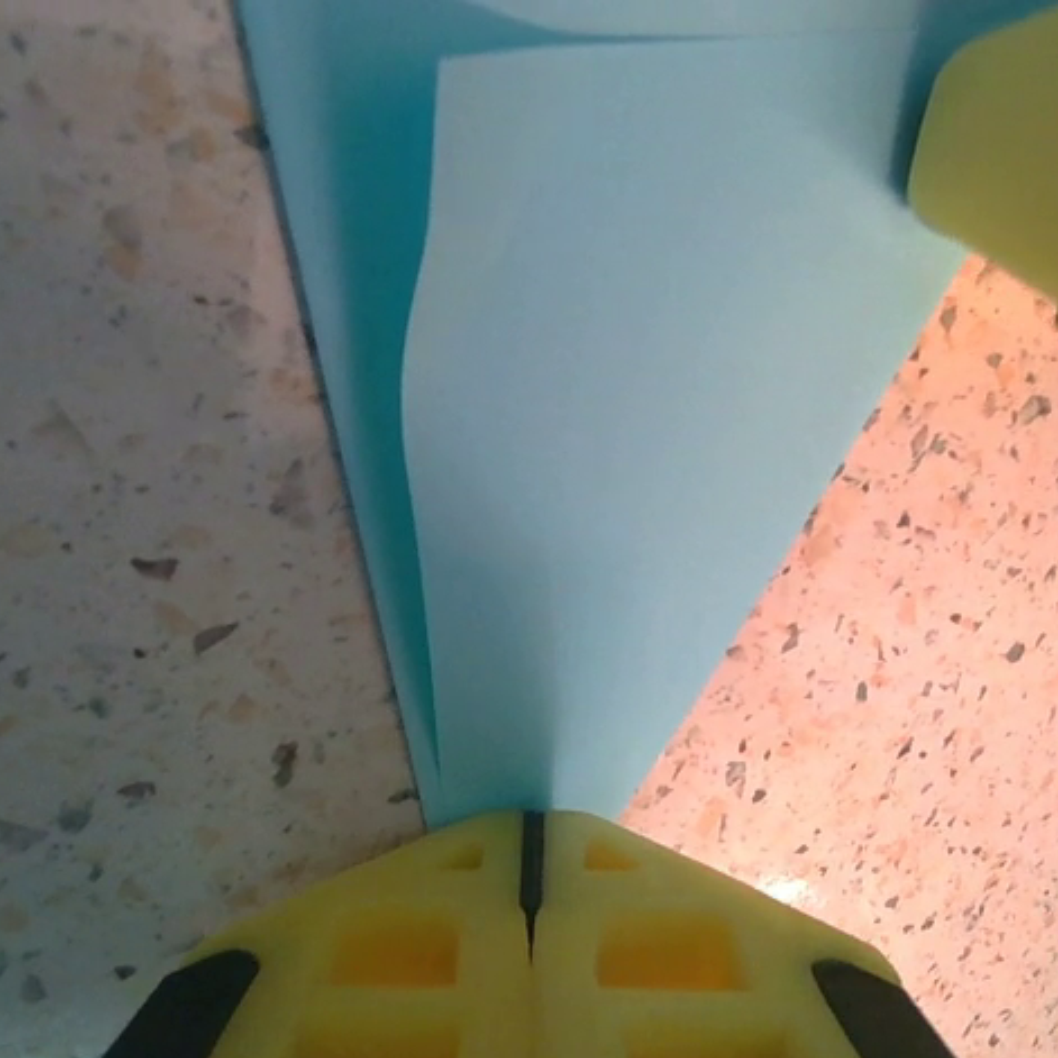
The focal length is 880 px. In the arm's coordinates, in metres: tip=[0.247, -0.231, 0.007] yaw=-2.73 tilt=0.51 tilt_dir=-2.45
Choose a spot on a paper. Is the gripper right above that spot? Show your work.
Paper: pixel (598, 403)
Where the gripper would land: (526, 851)
Offset right in the picture: about 0.007 m
Offset up in the picture: about 0.048 m
Picture right, in the arm's axes = (cos(yaw), sin(yaw)) = (cos(-2.73), sin(-2.73)) = (-0.916, -0.400)
Picture up, in the arm's axes = (-sin(yaw), cos(yaw)) = (0.400, -0.916)
Move = offset right * picture right + offset up * picture up = 0.007 * (-0.916, -0.400) + 0.048 * (0.400, -0.916) = (0.013, -0.047) m
Goal = tip + move = (0.247, -0.231) + (0.013, -0.047) = (0.260, -0.278) m
Distance to move = sqrt(0.013^2 + (-0.047)^2) = 0.049 m
Lined up (within 0.02 m)? 0.049 >= 0.02, so no
